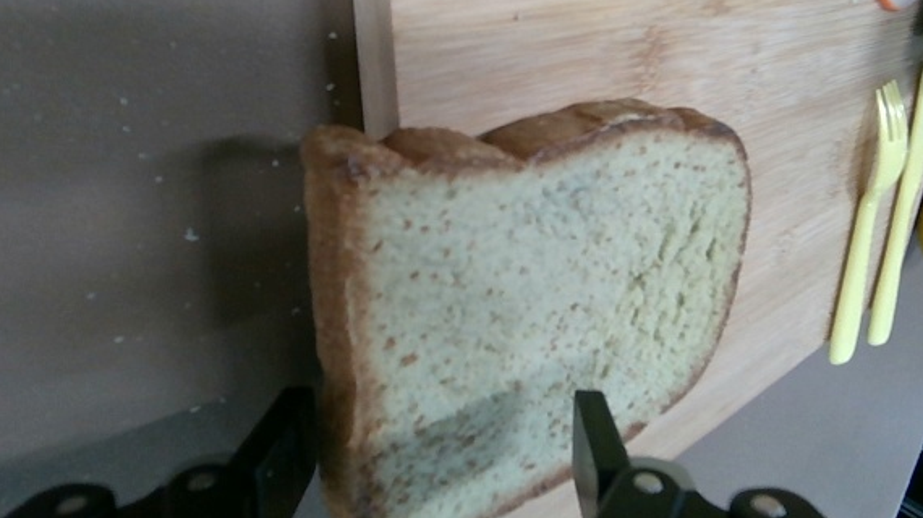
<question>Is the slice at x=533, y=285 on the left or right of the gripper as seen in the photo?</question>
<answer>Right</answer>
